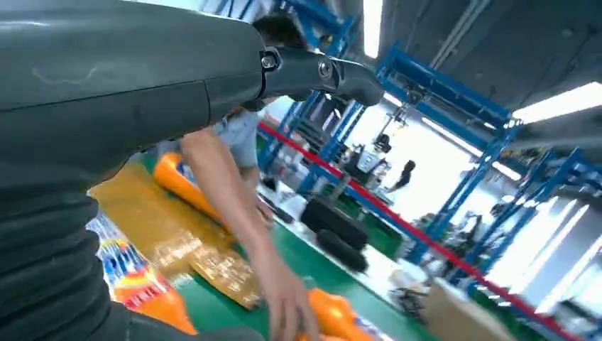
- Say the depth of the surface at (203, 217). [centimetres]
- 67.9 cm
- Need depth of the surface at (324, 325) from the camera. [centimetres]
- 51.1 cm
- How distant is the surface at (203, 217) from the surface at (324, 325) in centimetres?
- 34.7 cm
